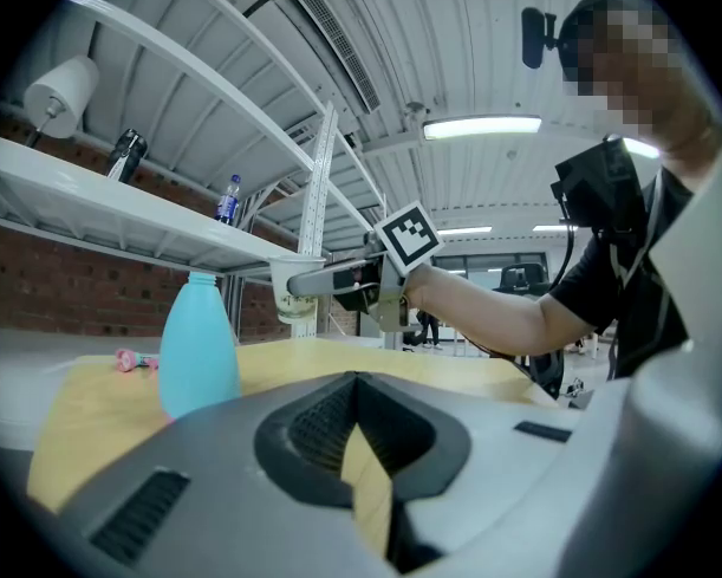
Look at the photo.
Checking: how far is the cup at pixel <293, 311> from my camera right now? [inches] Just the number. 8.8
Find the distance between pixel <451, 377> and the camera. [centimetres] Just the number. 28.9
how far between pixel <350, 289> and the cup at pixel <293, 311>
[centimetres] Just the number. 8.1
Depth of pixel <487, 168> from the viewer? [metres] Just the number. 2.009
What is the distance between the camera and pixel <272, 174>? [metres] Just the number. 0.688
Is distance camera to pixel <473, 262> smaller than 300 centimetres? No.
